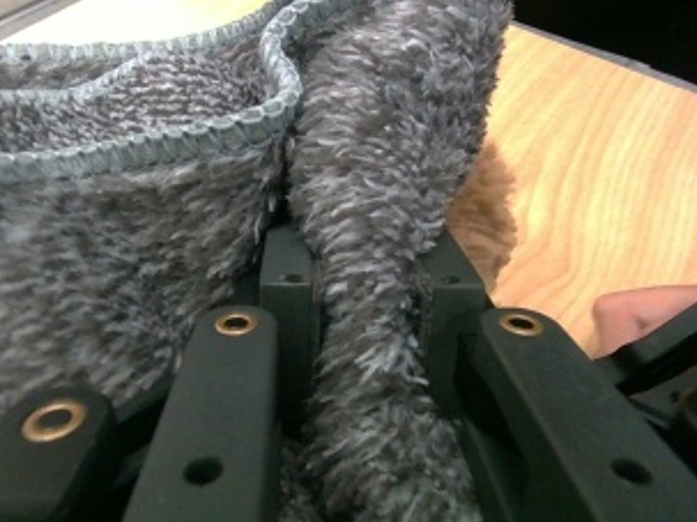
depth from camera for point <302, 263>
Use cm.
8.7cm
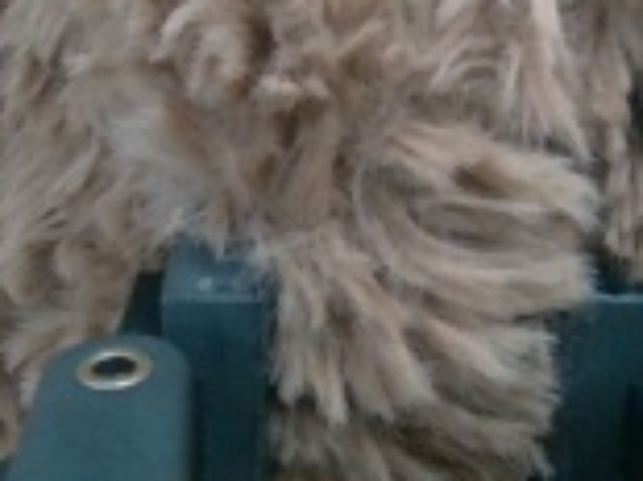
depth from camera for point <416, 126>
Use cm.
7.6cm
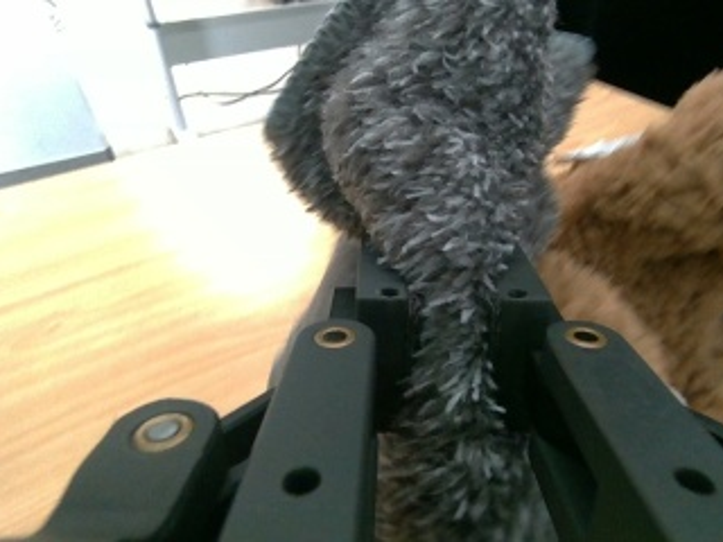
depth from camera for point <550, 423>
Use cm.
7.4cm
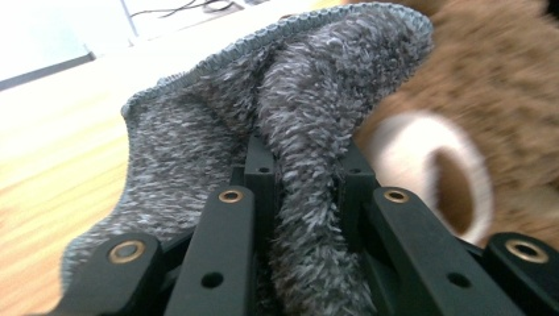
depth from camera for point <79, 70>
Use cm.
35.3cm
